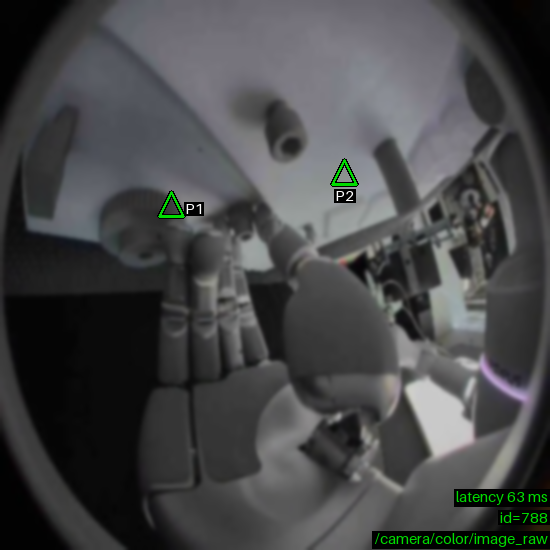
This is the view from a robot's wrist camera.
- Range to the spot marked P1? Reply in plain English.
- About 7.6 cm.
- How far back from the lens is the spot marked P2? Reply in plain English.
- Approximately 9.2 cm.
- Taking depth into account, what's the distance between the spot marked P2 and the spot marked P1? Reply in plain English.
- 11.3 cm or so.
